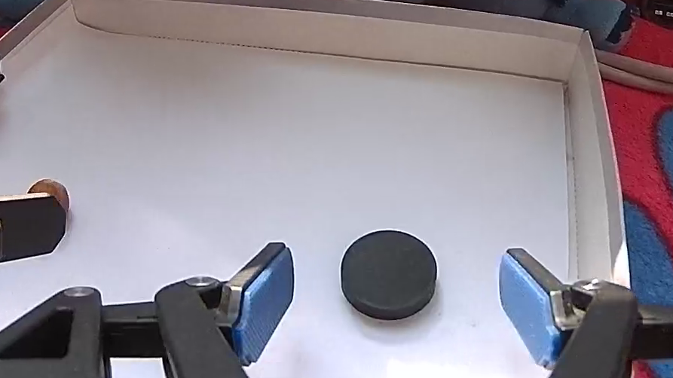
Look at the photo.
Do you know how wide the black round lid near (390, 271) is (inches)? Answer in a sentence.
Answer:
To grasp the black round lid near (390, 271), the gripper must open about 1.3 in.
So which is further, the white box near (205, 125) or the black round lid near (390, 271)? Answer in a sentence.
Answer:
Of the white box near (205, 125) and the black round lid near (390, 271), the more remote from the camera is the white box.
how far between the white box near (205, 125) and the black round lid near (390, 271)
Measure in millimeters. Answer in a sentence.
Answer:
The segment joining the white box near (205, 125) and the black round lid near (390, 271) has a length of 116 mm.
